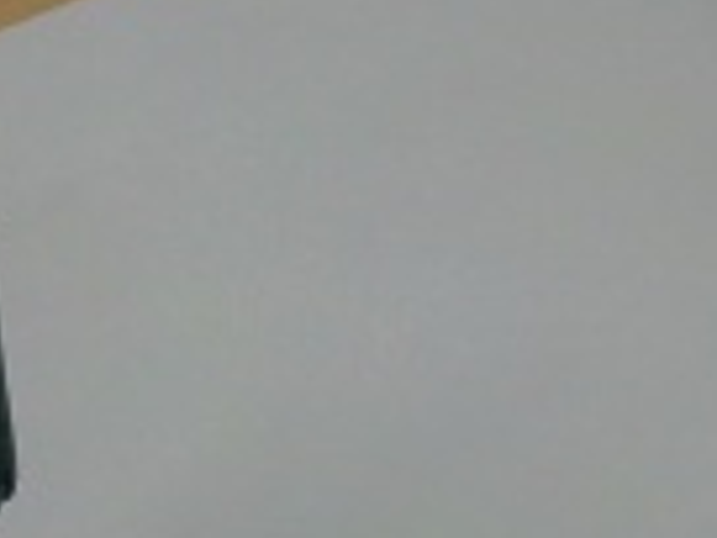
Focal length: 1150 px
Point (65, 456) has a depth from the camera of 0.304 meters.
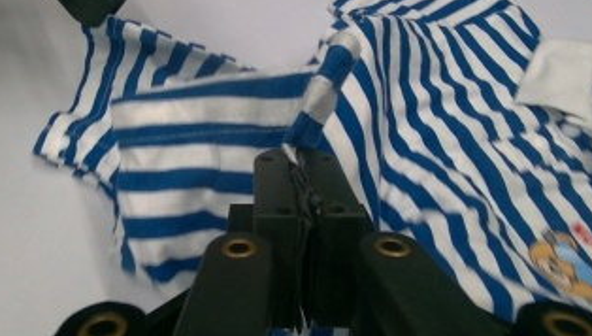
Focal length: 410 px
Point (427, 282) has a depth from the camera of 0.065 meters.
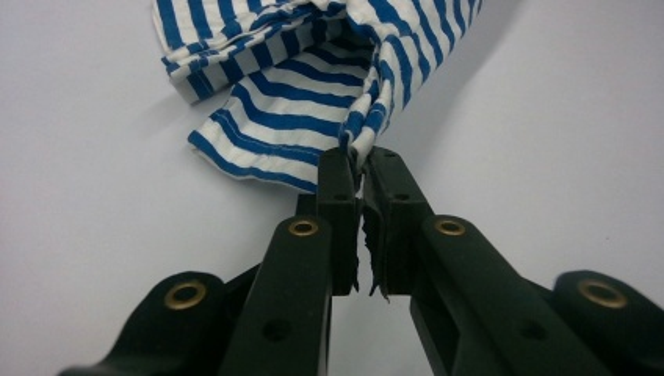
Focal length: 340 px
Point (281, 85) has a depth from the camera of 0.181 meters.
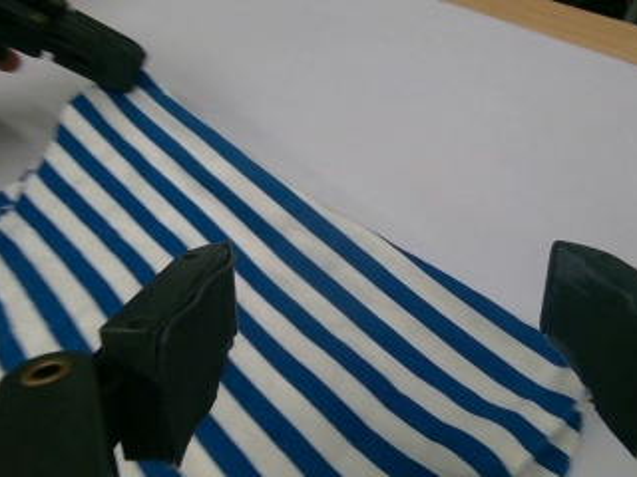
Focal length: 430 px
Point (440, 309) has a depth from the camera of 0.182 meters.
